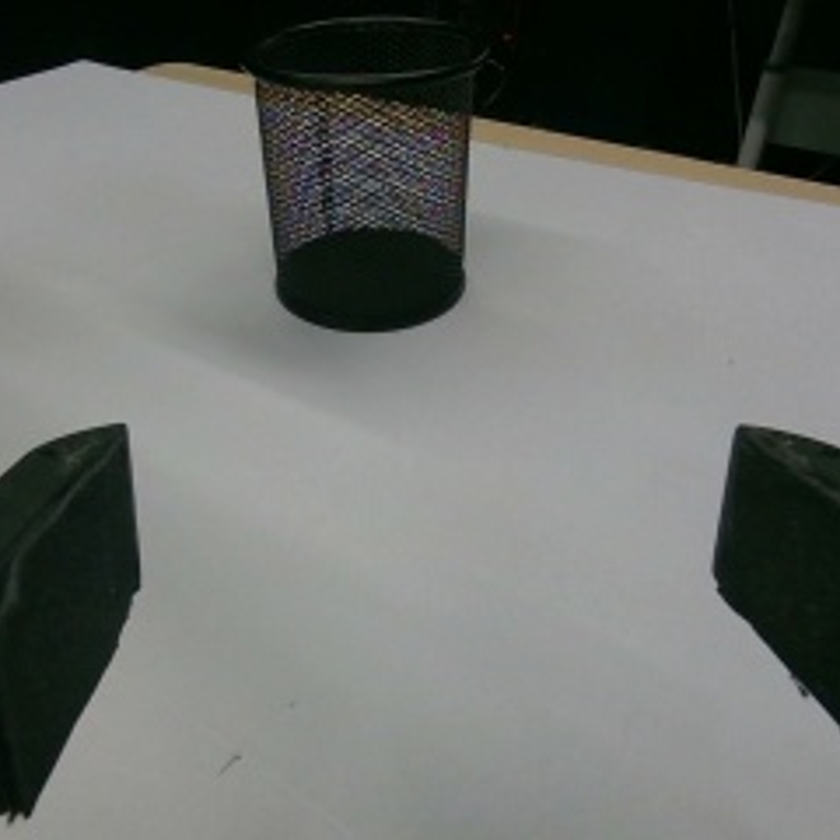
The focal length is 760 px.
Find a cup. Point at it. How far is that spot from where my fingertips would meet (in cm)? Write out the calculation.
Where the fingertips would meet: at (422, 476), depth ≈ 11.2 cm
Cup: at (372, 173), depth ≈ 26.7 cm
Ahead = object depth - fingertip depth = 26.7 - 11.2 = 15.5 cm
Right of the fingertips ≈ -0.5 cm
Down from the fingertips ≈ -9.5 cm
Straight-line distance = √(ahead² + right² + down²) = √(15.5² + (-0.5)² + (-9.5)²) = 18.2 cm
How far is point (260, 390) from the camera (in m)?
0.282
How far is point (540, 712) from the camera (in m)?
0.182
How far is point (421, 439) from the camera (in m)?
0.259
